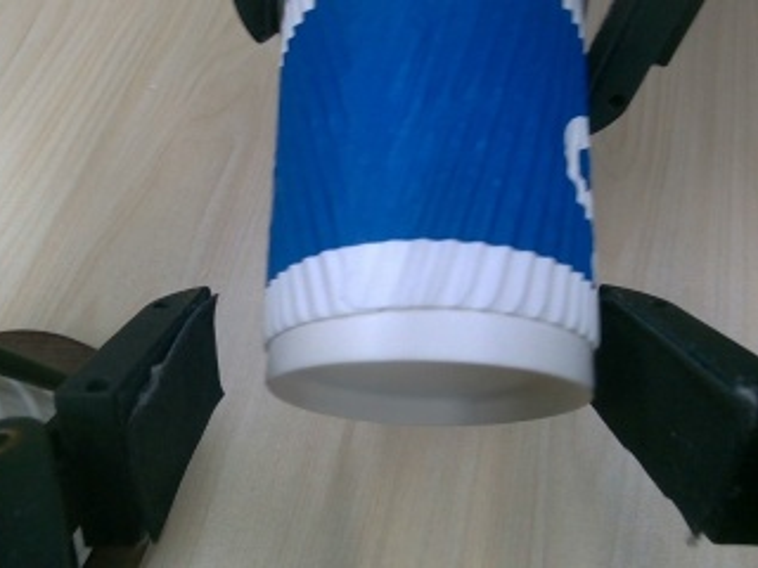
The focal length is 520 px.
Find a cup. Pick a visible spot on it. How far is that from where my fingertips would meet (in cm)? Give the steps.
Where the fingertips would meet: pixel (397, 318), depth ≈ 11.4 cm
Cup: pixel (432, 289), depth ≈ 7.2 cm
Forward = object depth - fingertip depth = 7.2 - 11.4 = -4.2 cm
Right of the fingertips ≈ 0.1 cm
Down from the fingertips ≈ -0.7 cm
Straight-line distance = √(forward² + right² + down²) = √((-4.2)² + 0.1² + (-0.7)²) = 4.3 cm
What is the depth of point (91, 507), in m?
0.067
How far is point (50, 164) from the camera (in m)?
0.224
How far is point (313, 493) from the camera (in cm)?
17.0
